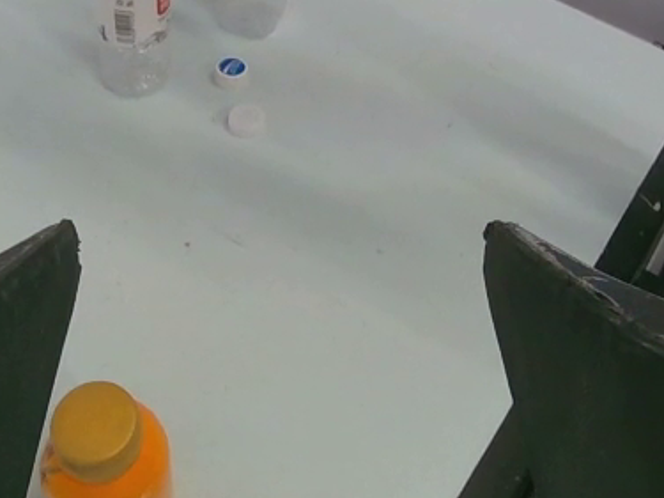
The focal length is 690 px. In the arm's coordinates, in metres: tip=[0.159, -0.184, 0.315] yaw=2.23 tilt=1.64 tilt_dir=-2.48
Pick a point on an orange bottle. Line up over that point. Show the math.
Orange bottle: pixel (105, 495)
Spot straight below the gripper: below the picture
Error right in the picture ≈ -0.066 m
Error up in the picture ≈ 0.016 m
Picture right, in the arm's axes = (cos(yaw), sin(yaw)) = (cos(2.23), sin(2.23)) = (-0.612, 0.790)
Picture up, in the arm's axes = (-sin(yaw), cos(yaw)) = (-0.790, -0.612)
Move = error right × picture right + error up × picture up = -0.066 × (-0.612, 0.790) + 0.016 × (-0.790, -0.612) = (0.028, -0.062) m
Target = tip + move = (0.159, -0.184) + (0.028, -0.062) = (0.187, -0.246) m
Distance to move = √(0.028² + (-0.062)²) = 0.068 m
Lined up before moving (within 0.02 m)? 0.068 ≥ 0.02, so no
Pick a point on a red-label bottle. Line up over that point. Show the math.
Red-label bottle: pixel (131, 7)
Spot straight below the gripper: below the picture
Error right in the picture ≈ -0.106 m
Error up in the picture ≈ 0.374 m
Picture right, in the arm's axes = (cos(yaw), sin(yaw)) = (cos(2.23), sin(2.23)) = (-0.612, 0.790)
Picture up, in the arm's axes = (-sin(yaw), cos(yaw)) = (-0.790, -0.612)
Move = error right × picture right + error up × picture up = -0.106 × (-0.612, 0.790) + 0.374 × (-0.790, -0.612) = (-0.231, -0.313) m
Target = tip + move = (0.159, -0.184) + (-0.231, -0.313) = (-0.072, -0.497) m
Distance to move = √((-0.231)² + (-0.313)²) = 0.389 m
Lined up before moving (within 0.02 m)? 0.389 ≥ 0.02, so no
